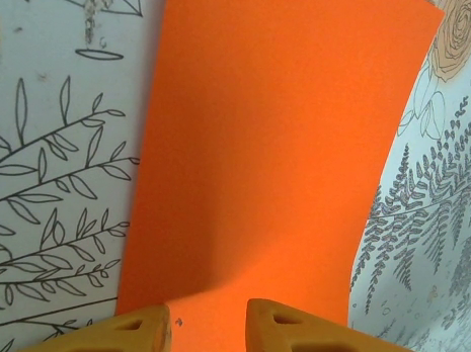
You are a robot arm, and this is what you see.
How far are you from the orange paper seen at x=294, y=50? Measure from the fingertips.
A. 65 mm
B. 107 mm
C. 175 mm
A.
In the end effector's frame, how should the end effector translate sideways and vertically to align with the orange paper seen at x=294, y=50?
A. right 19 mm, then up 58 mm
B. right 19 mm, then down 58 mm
A.
